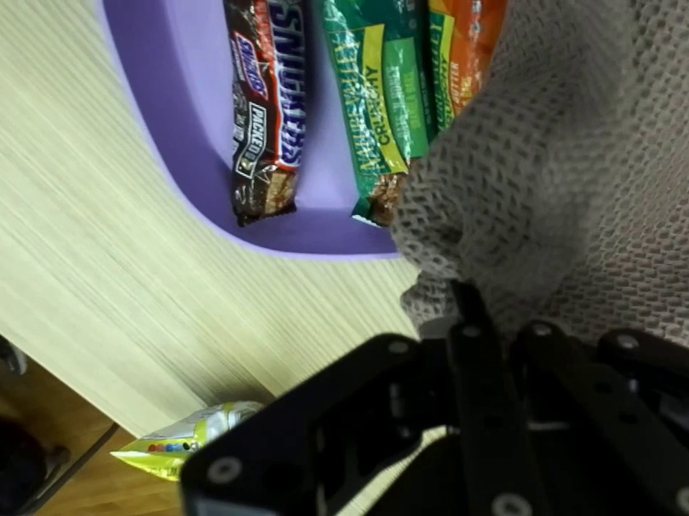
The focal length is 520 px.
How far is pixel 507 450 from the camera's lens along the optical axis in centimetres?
7.8

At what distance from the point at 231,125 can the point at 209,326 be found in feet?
0.529

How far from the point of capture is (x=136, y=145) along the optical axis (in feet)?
0.981

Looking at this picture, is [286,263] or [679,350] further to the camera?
[286,263]

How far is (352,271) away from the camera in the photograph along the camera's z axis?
327 millimetres

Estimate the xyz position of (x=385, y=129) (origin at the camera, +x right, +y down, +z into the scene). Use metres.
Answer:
(0.019, -0.058, 0.233)

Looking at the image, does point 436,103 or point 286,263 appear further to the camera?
point 286,263

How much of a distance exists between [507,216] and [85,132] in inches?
9.91

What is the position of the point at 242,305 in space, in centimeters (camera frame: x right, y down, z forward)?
(-6.8, 3.2, 36.2)

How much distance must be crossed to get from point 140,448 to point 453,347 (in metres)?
0.336

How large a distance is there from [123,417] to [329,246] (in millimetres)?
303

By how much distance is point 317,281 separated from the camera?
0.336 m

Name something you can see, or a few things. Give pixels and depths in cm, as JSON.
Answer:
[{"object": "orange-wrapped snack", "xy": [472, 50], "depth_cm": 19.2}, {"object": "green Nature Valley bar", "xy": [379, 100], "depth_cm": 22.5}]

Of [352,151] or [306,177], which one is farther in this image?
[306,177]

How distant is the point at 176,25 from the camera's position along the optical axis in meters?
0.249

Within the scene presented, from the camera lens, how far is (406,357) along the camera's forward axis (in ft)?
0.374

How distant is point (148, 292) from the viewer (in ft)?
1.216

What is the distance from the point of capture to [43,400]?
1.861 metres
